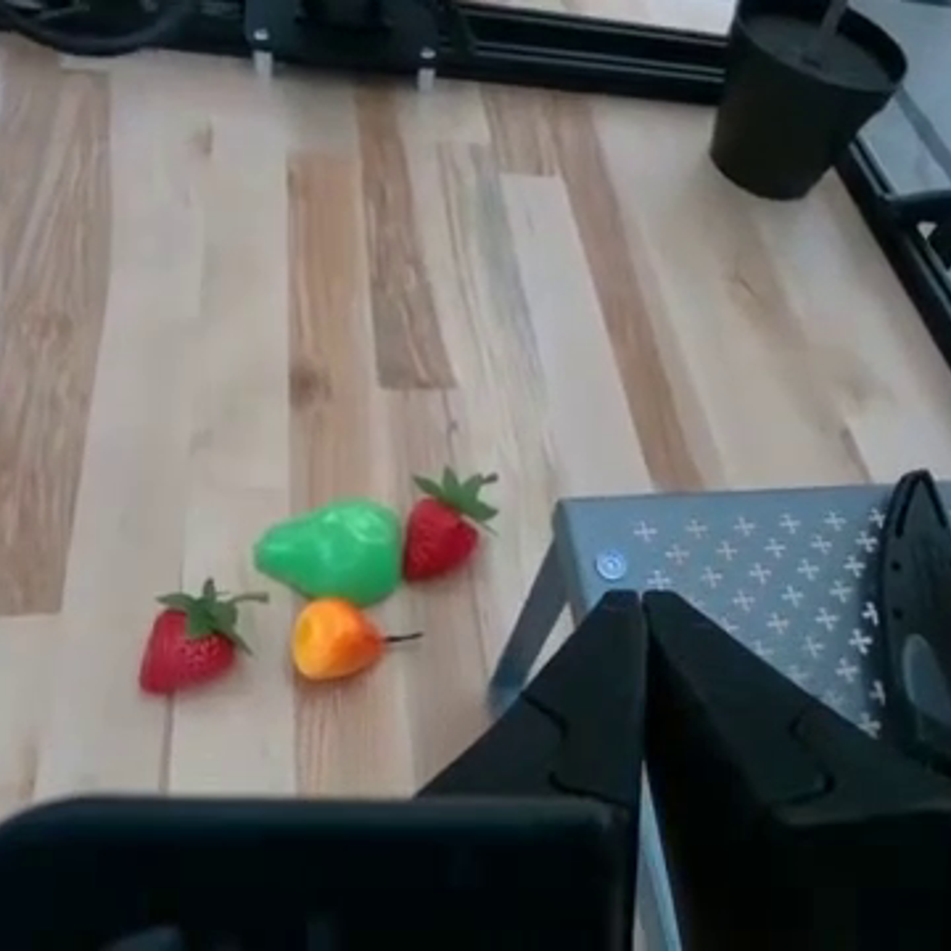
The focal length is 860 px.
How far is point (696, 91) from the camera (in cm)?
65.9
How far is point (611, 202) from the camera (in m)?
0.569
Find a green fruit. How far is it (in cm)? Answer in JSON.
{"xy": [328, 553], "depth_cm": 35.5}
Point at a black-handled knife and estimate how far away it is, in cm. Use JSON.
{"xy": [949, 727], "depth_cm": 21.8}
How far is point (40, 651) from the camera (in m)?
0.324
